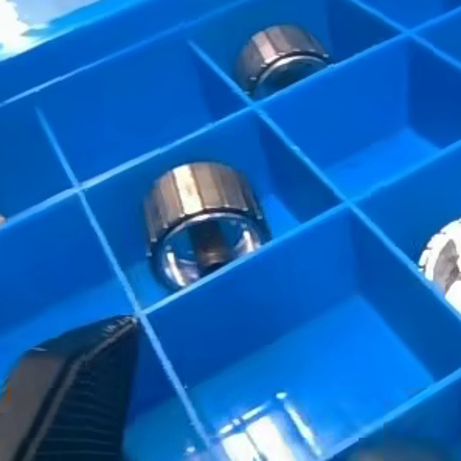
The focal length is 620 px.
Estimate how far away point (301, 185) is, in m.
0.17
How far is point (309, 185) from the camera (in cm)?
16.9
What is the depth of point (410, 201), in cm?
16.1
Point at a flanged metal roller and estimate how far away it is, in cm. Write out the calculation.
Position in the image: (207, 221)
Edge pixels: (149, 242), (252, 191)
Span in pixels = √((252 - 149)² + (242 - 191)²) = 115 px
Physical span ≈ 3.1 cm
Depth = focal length × physical span / span in pixels = 620 × 3.1 / 115 = 16.7 cm
